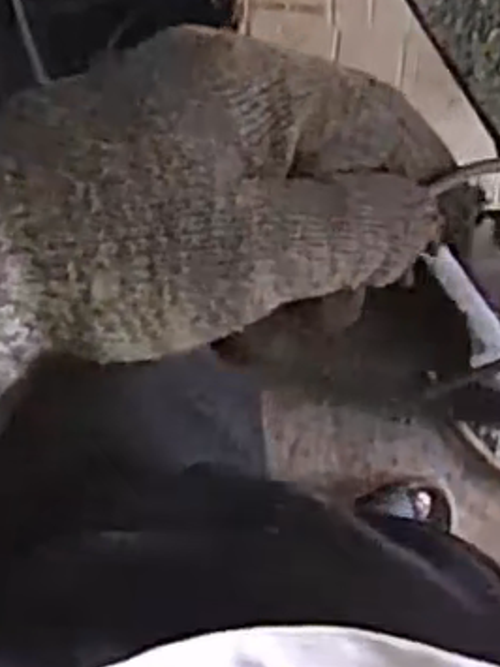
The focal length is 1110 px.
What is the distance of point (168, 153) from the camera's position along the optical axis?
255 mm

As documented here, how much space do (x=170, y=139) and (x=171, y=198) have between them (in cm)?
1.4

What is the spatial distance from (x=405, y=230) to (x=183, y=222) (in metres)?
0.063

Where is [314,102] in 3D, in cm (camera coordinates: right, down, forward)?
(1.6, -5.8, 27.2)

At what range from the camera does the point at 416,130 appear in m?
0.291

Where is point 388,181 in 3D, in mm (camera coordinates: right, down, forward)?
(36, -40, 288)

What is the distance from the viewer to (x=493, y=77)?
1.313 feet

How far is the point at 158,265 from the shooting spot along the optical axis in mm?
256

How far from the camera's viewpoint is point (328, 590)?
0.378 metres

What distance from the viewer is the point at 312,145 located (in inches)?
10.77

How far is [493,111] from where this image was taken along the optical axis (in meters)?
0.401

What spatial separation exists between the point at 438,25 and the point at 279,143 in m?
0.160

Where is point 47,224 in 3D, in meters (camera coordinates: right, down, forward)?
(-0.045, -0.025, 0.255)

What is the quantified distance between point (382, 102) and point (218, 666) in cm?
14.3

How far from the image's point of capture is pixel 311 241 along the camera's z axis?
0.875 ft

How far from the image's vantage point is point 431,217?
0.291 meters
